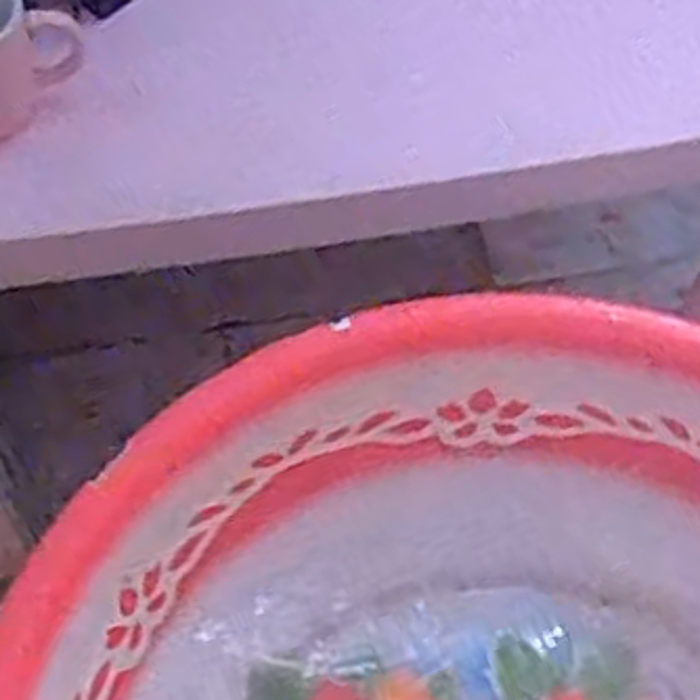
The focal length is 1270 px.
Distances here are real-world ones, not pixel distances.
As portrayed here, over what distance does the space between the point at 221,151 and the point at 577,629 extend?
2.017 ft

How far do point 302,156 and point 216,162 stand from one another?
92 mm

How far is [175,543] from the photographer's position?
52.0 centimetres

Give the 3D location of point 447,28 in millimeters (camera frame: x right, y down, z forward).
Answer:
(91, -300, 1181)

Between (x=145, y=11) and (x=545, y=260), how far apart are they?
2.050 feet

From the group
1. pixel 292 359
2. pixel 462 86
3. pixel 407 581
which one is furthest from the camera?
pixel 462 86

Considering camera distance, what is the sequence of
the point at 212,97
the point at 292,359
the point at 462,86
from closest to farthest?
the point at 292,359, the point at 212,97, the point at 462,86

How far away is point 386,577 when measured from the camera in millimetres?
584

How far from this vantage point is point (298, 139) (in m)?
1.12

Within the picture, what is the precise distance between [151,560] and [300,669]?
0.09 metres

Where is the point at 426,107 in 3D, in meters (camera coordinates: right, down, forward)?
(0.072, -0.227, 1.189)

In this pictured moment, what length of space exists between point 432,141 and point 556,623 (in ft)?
2.31

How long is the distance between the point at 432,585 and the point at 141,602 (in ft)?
0.46

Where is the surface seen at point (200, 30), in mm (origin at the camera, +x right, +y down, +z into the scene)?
(-116, -248, 976)

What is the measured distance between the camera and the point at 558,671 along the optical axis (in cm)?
56.0

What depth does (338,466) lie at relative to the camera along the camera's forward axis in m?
0.56

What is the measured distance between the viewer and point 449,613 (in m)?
0.58

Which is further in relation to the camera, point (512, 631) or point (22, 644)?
point (512, 631)

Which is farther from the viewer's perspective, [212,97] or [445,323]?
[212,97]

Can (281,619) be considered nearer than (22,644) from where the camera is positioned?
No

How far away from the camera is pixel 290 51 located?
42.10 inches

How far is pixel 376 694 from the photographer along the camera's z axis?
0.56 m

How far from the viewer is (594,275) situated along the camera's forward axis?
55.54 inches
